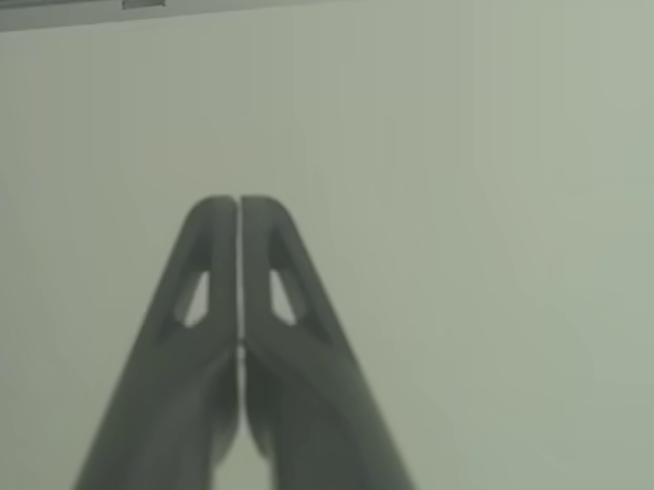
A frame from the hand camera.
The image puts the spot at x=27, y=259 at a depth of 70.9 centimeters.
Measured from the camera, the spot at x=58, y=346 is 75.8 centimeters away.
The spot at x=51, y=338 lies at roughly 75.3 centimeters from the camera.
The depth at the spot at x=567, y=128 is 72.8 centimeters.
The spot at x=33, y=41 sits 61.5 centimeters from the camera.
